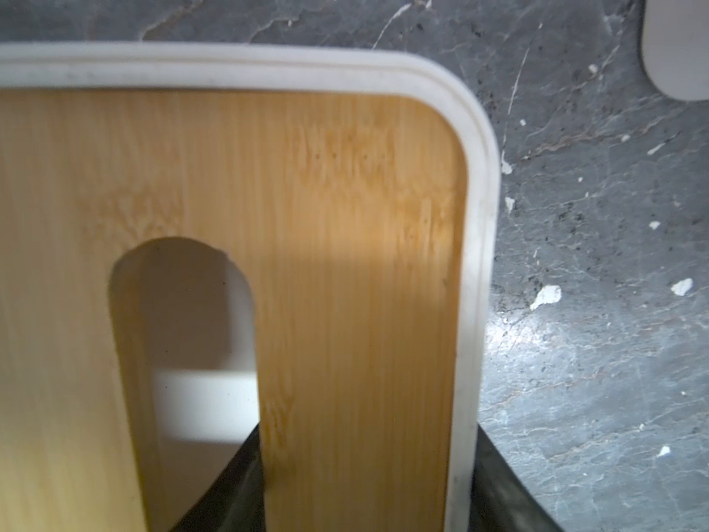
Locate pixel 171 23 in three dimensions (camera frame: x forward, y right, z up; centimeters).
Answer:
(10.0, -6.2, 7.7)

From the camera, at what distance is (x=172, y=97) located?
0.058 metres

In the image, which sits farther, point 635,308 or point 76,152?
point 635,308

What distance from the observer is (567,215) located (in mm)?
105

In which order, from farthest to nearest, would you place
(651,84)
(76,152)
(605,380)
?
(605,380) > (651,84) > (76,152)

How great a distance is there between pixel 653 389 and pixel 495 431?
6.5 centimetres

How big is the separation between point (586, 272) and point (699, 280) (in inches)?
1.67

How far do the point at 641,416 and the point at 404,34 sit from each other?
0.550ft

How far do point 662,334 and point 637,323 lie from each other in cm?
1.1

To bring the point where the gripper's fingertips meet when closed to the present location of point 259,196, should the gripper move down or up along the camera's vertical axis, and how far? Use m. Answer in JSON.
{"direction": "up", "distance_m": 0.060}

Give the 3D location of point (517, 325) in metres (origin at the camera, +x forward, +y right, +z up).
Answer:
(0.115, 0.064, -0.022)

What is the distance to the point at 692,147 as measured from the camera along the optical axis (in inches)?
3.82

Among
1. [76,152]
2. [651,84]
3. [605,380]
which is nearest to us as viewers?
[76,152]

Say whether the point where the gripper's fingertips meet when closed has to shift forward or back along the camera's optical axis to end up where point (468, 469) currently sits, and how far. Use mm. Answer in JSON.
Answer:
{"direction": "back", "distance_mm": 32}

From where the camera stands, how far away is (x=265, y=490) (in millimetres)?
68

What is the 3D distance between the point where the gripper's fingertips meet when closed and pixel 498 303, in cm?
6.5

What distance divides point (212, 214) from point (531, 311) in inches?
4.50

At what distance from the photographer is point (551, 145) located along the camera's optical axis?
0.100m

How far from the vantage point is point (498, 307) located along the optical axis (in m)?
0.114

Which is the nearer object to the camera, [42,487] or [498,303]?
[42,487]

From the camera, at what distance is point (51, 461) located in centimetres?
7.4

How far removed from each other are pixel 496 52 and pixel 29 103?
12.1 centimetres

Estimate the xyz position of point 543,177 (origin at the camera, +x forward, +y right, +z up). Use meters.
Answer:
(0.103, 0.068, 0.029)

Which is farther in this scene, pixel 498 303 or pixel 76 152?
pixel 498 303

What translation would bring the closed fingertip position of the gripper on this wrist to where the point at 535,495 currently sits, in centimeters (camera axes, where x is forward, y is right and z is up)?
(3.6, 7.7, -4.8)

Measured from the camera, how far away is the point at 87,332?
0.068m

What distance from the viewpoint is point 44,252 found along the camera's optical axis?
64 mm
